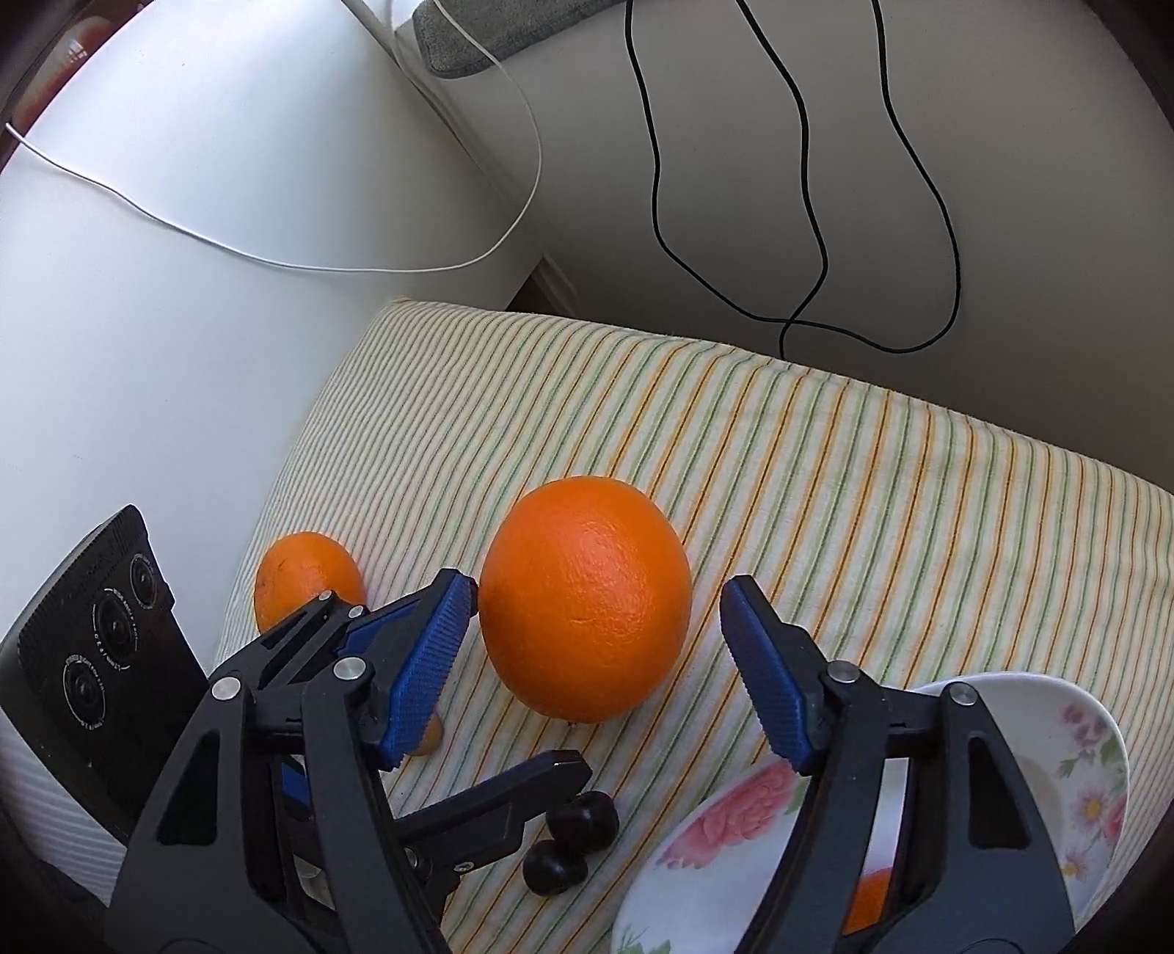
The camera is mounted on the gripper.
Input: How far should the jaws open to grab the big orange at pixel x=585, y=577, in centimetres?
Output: 5.8cm.
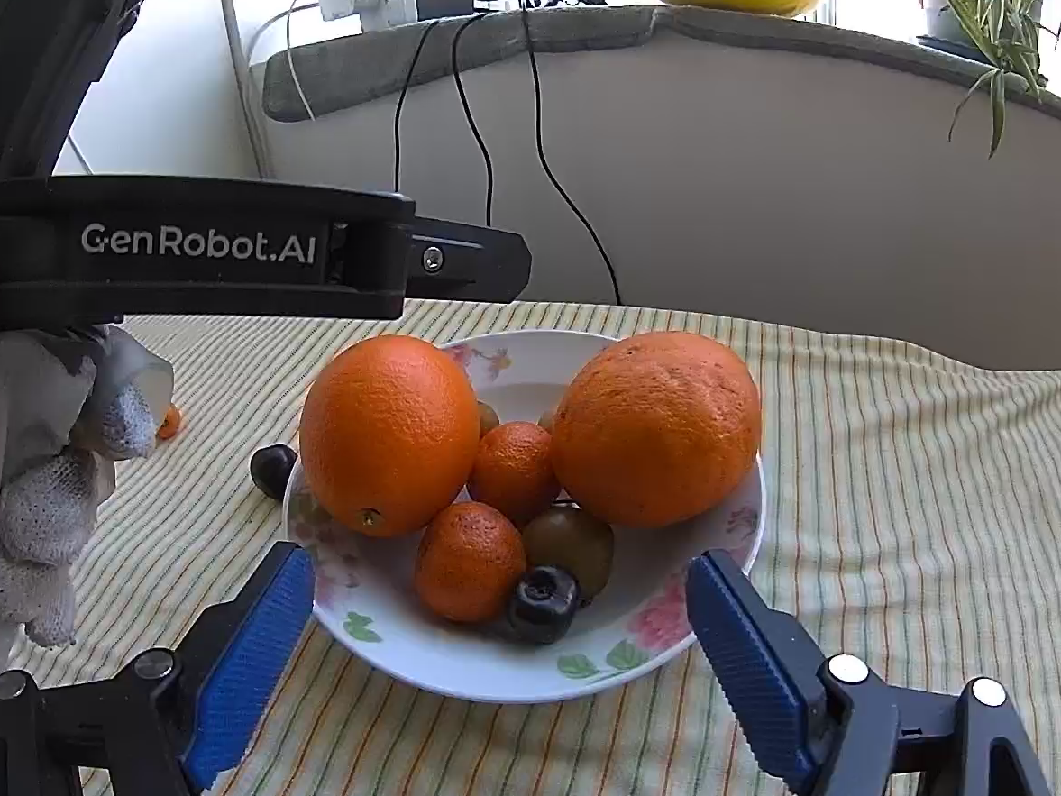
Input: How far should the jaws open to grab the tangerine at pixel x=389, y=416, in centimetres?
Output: 6.5cm.
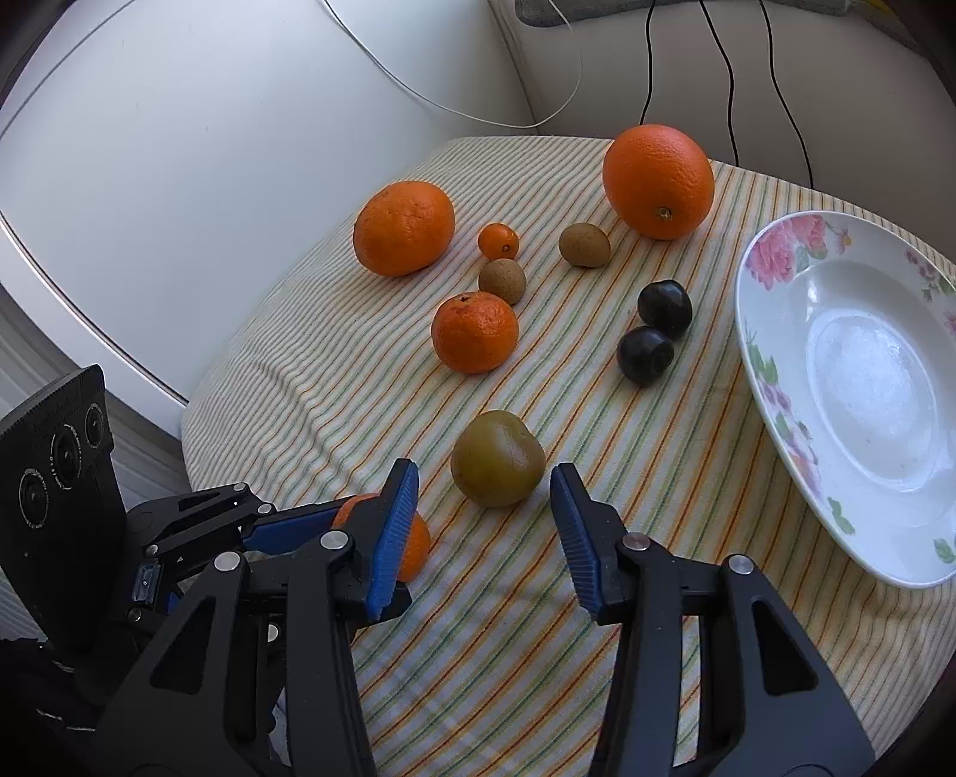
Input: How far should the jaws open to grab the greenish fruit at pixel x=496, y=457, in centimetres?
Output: 3.0cm.
